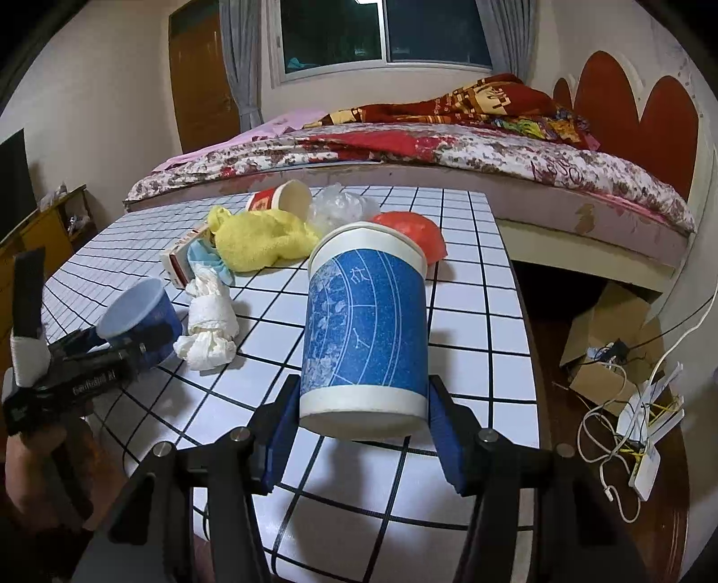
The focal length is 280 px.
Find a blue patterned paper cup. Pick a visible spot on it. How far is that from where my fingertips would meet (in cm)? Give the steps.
Where the fingertips would meet: at (364, 385), depth ≈ 12.9 cm
Blue patterned paper cup: at (365, 365), depth ≈ 9.2 cm
Forward = object depth − fingertip depth = 9.2 − 12.9 = -3.7 cm
Right of the fingertips ≈ 0.0 cm
Down from the fingertips ≈ -1.8 cm
Straight-line distance = √(forward² + right² + down²) = √((-3.7)² + 0.0² + (-1.8)²) = 4.1 cm
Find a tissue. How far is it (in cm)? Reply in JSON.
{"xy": [210, 347], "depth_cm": 17.6}
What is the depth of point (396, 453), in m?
0.129
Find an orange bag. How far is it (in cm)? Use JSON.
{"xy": [417, 227], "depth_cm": 20.7}
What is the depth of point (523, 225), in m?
0.508
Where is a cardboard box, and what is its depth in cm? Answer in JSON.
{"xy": [173, 258], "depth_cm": 24.5}
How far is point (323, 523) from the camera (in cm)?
10.2
